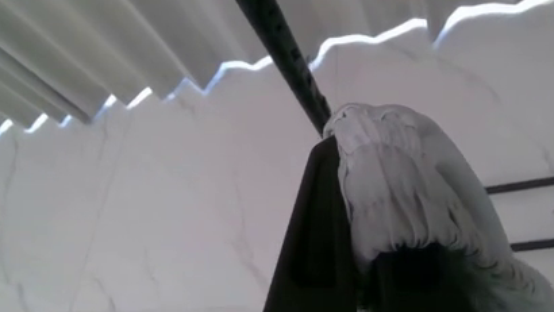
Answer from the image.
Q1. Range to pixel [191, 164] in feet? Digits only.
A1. 5

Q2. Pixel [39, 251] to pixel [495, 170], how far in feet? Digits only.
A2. 5

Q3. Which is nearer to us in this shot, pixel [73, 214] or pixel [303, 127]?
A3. pixel [303, 127]

